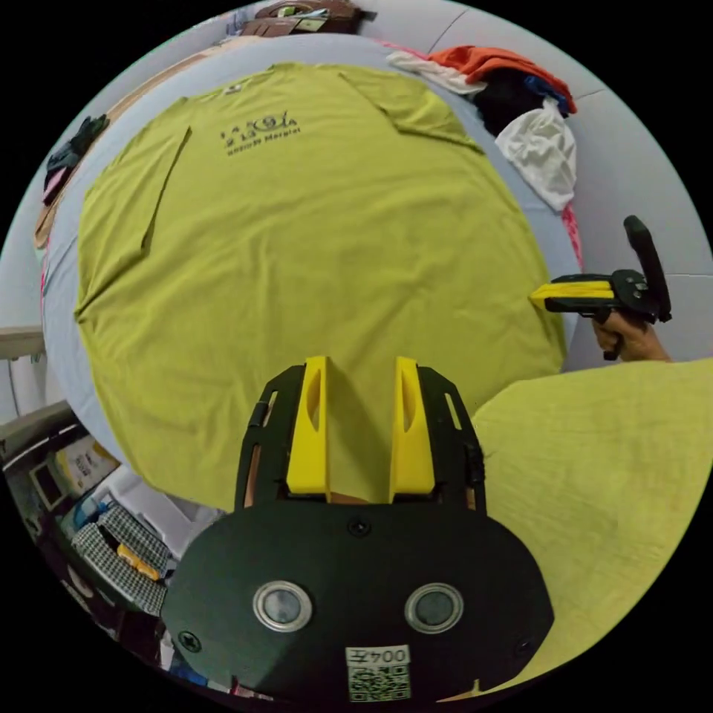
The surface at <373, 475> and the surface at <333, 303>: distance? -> 20.7 cm
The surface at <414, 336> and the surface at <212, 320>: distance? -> 22.0 cm
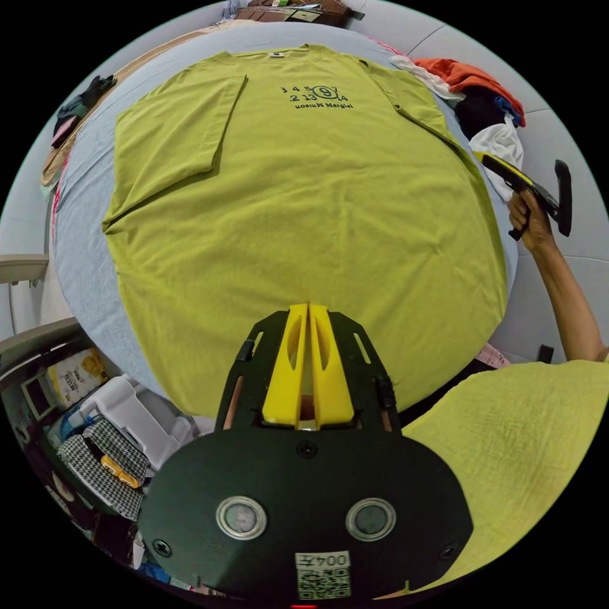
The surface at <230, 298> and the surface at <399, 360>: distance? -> 25.3 cm
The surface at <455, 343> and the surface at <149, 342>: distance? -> 49.8 cm
